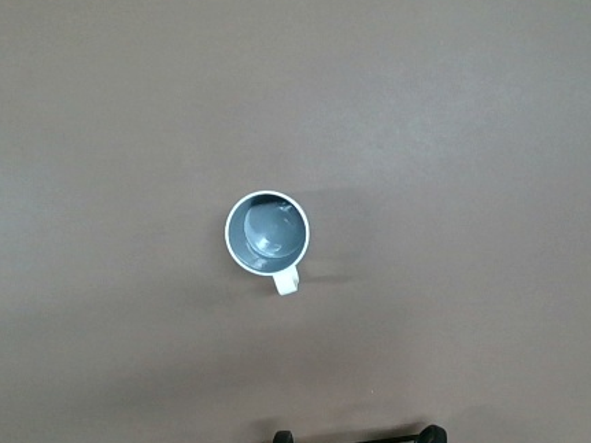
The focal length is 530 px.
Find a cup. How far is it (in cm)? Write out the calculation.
Pixel: (268, 225)
Endpoints: (225, 229), (305, 249)
Size in pixels = √((305 - 225)² + (249 - 229)²) = 82 px
True size ≈ 8.9 cm
Depth = focal length × true size / size in pixels = 530 × 8.9 / 82 = 57.5 cm
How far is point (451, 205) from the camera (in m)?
0.602
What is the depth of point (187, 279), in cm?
61.9
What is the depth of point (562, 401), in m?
0.642
